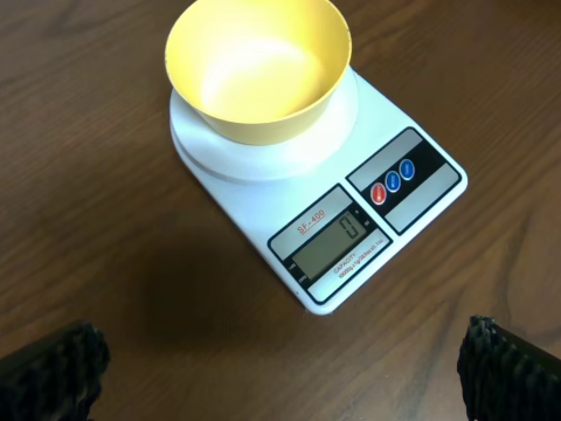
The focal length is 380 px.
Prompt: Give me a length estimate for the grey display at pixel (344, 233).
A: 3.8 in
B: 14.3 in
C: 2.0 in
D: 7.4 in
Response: C

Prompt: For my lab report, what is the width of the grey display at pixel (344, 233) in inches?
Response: 0.8 in

